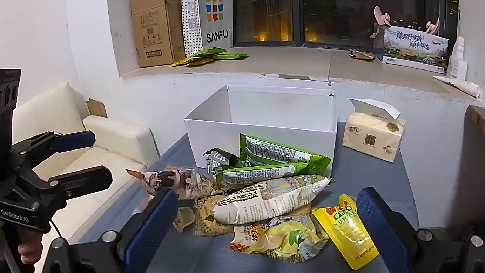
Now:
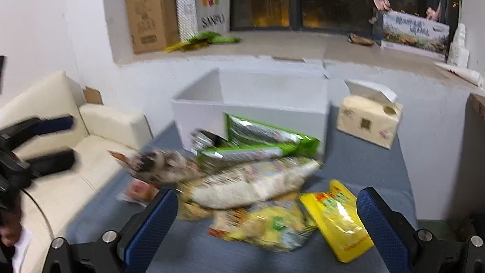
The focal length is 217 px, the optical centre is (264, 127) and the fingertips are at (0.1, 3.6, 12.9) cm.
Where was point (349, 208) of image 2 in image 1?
[357, 220]
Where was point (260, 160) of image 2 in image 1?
[274, 178]
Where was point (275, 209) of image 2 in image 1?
[291, 223]
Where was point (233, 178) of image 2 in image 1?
[249, 195]
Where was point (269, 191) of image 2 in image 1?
[284, 207]
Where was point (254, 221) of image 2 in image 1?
[271, 235]
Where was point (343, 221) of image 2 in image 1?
[352, 232]
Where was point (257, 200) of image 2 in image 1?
[273, 215]
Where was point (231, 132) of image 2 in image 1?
[246, 151]
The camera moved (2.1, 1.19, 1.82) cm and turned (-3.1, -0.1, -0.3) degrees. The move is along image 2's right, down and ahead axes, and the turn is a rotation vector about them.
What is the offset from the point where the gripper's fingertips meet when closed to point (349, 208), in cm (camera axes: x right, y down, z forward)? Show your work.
Match in image 1: (357, 220)
Lens distortion: too large to triangulate
Depth by eye ≈ 26.8 cm
Right of the camera ≈ 11.7 cm
Down from the camera ≈ 11.1 cm
From the fingertips = (right, down, depth) - fingertips = (11.7, 11.1, 26.8) - (0.1, 3.6, 12.9) = (11.6, 7.5, 13.9) cm
Would the fingertips close on that exact spot? no
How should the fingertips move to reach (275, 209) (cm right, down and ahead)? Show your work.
Match in image 1: (291, 223)
Lens distortion: too large to triangulate
Depth by eye ≈ 22.9 cm
Right of the camera ≈ 1.2 cm
Down from the camera ≈ 9.1 cm
From the fingertips = (right, down, depth) - fingertips = (1.2, 9.1, 22.9) - (0.1, 3.6, 12.9) = (1.1, 5.5, 10.0) cm
Would the fingertips close on that exact spot? no
